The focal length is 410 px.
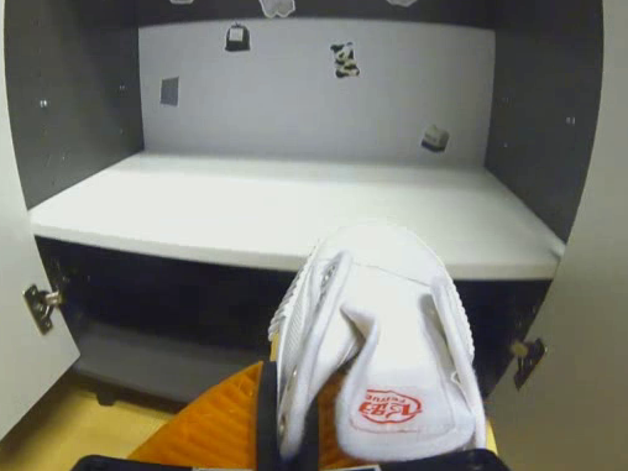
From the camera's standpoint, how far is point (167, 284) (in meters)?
0.56

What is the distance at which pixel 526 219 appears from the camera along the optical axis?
34.5 centimetres

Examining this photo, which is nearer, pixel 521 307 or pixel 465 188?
pixel 521 307

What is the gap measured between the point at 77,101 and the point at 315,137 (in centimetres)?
32.6

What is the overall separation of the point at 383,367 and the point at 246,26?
0.52m

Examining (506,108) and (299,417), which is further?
(506,108)

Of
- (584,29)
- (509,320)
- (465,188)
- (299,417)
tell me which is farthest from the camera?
(465,188)

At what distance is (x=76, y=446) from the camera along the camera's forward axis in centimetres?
38.9

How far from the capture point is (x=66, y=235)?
12.10 inches

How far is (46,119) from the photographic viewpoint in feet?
1.06

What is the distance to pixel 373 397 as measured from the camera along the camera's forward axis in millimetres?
111

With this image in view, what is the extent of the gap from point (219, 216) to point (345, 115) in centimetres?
27.9

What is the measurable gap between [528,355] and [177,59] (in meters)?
0.60

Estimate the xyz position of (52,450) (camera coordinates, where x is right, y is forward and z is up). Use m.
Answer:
(-0.344, 0.372, -0.361)

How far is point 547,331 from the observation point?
0.28 m

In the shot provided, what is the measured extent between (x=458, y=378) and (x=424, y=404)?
0.061 feet

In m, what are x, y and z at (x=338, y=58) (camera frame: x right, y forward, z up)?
(0.037, 0.476, 0.266)

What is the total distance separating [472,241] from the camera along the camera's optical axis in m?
0.30

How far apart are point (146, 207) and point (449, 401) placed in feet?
1.06

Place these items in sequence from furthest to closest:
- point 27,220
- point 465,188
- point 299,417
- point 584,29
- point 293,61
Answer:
point 293,61, point 465,188, point 27,220, point 584,29, point 299,417

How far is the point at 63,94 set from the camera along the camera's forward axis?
0.34 m

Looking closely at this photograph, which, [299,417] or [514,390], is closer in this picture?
[299,417]

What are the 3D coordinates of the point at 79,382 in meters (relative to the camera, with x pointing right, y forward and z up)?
(-0.357, 0.499, -0.280)
